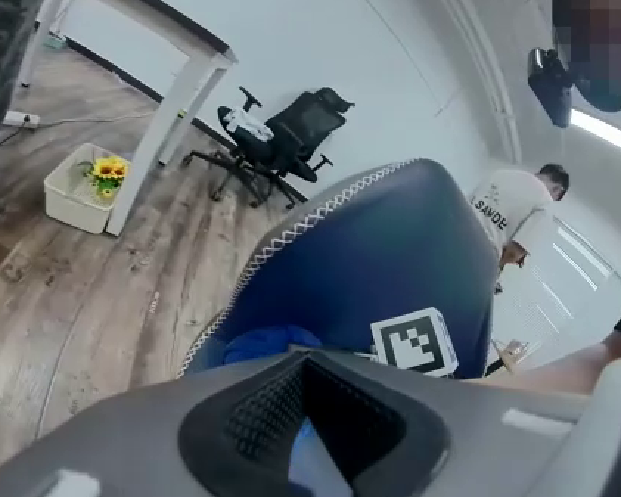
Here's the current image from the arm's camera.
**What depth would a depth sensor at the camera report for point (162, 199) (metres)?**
1.02 m

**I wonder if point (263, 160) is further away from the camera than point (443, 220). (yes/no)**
Yes

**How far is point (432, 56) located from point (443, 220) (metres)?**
3.12 m

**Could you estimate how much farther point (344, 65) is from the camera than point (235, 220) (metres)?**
0.50 m

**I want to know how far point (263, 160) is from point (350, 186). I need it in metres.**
1.41 m

